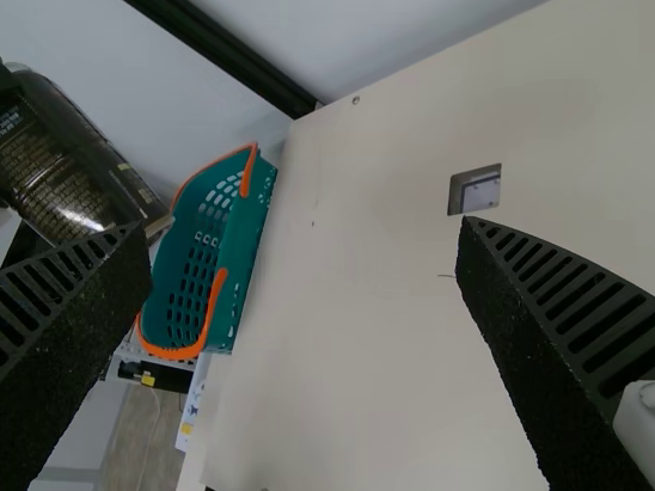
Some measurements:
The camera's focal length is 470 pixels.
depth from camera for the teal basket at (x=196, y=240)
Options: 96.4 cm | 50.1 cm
96.4 cm
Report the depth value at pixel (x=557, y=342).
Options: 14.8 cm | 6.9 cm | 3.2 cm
6.9 cm
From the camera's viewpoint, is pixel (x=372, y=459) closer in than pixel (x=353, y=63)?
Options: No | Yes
Yes
